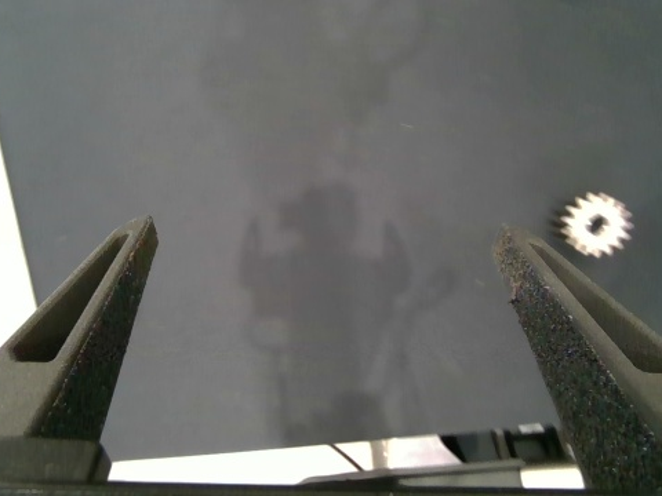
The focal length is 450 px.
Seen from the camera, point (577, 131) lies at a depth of 13.4 inches.
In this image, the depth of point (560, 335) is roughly 3.9 inches.
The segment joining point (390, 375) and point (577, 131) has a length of 9.0 inches.
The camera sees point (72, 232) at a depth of 13.4 inches.
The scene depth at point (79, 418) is 2.9 inches.
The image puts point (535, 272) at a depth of 4.3 inches.
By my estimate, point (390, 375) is 14.4 inches from the camera.
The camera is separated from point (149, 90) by 12.8 inches.
